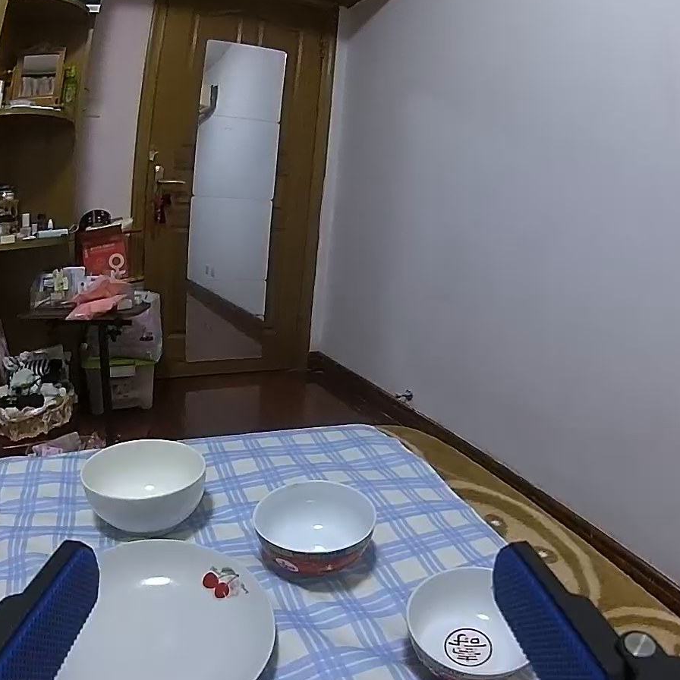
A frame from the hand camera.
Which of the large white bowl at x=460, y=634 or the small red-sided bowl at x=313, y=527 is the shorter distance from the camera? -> the large white bowl
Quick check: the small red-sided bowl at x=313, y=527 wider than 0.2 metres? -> no
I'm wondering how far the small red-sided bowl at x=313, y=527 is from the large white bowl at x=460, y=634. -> ~181 millimetres
